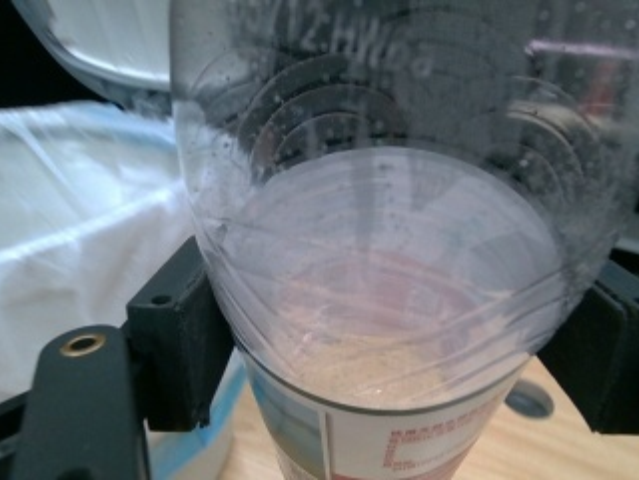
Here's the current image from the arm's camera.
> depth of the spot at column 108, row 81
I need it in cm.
Approximately 31.0 cm.
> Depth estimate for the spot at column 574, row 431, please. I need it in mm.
Roughly 368 mm.
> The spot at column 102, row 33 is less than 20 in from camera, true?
Yes.
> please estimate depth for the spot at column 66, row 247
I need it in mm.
That's 150 mm.
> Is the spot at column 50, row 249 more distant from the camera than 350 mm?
No.
